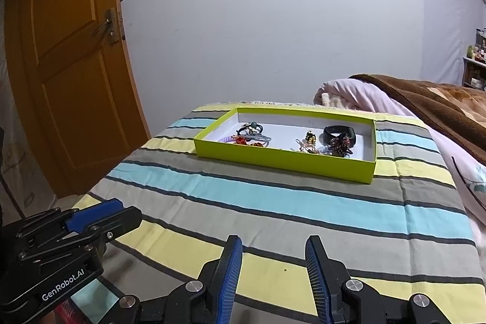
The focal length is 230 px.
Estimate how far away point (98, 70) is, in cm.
77.4
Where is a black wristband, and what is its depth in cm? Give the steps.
Position in the image: (328, 136)
Edges: (323, 133), (356, 137)
Size in the image = √((356 - 323)² + (137 - 133)²) = 33 px
True size ≈ 5.5 cm
Depth = focal length × true size / size in the image = 230 × 5.5 / 33 = 38.3 cm
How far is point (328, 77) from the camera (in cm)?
137.9
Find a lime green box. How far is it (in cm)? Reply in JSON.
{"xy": [287, 124], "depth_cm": 44.0}
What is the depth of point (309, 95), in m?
1.439
